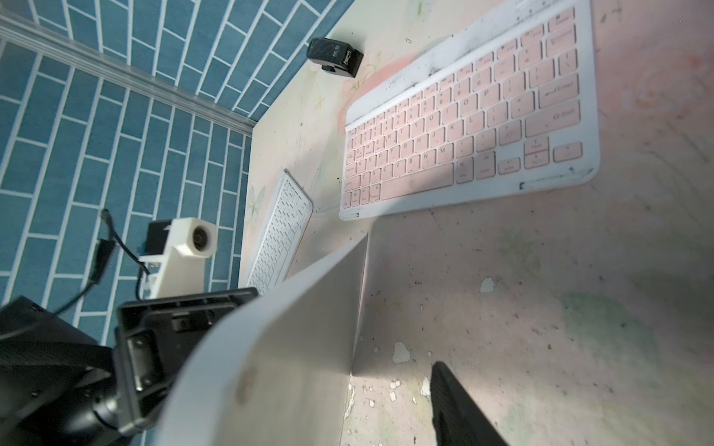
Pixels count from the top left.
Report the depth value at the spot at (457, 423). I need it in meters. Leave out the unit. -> 0.069
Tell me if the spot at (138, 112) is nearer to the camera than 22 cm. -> no
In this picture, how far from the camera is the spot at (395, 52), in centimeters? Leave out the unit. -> 29.8
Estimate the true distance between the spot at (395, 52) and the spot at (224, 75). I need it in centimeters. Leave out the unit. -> 44.8
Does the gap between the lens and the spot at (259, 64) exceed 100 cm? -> no
